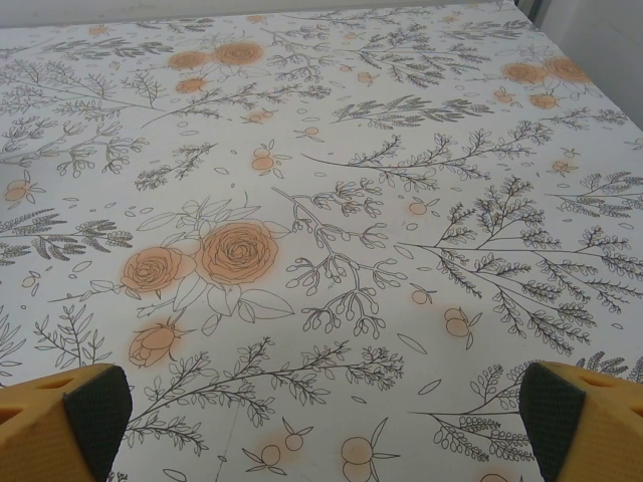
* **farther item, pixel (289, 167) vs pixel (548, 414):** pixel (289, 167)
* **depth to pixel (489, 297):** 179 mm
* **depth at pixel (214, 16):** 365 mm
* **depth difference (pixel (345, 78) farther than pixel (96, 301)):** 117 mm
